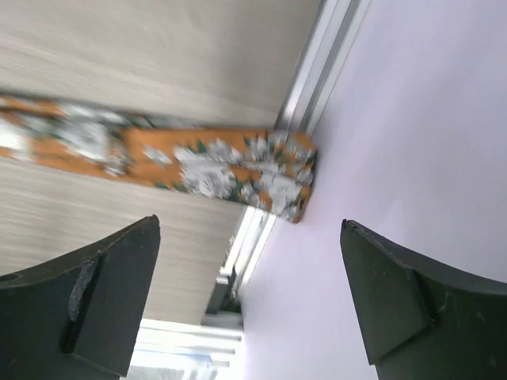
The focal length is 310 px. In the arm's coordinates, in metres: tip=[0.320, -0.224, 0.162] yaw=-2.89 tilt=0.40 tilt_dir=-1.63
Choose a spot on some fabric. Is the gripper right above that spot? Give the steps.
Fabric: pixel (257, 168)
Spot straight below the gripper: (231, 134)
Gap right in the image ≈ 0.024 m
Gap up in the image ≈ -0.035 m
Image right, in the arm's axes = (cos(yaw), sin(yaw)) = (cos(-2.89), sin(-2.89)) = (-0.969, -0.249)
Image up, in the arm's axes = (-sin(yaw), cos(yaw)) = (0.249, -0.969)
Move = gap right × image right + gap up × image up = 0.024 × (-0.969, -0.249) + (-0.035) × (0.249, -0.969) = (-0.032, 0.028) m
New position = tip + move = (0.320, -0.224) + (-0.032, 0.028) = (0.288, -0.196) m
Length of the move = √((-0.032)² + 0.028²) = 0.043 m
Lined up (within 0.02 m)? 0.043 ≥ 0.02, so no
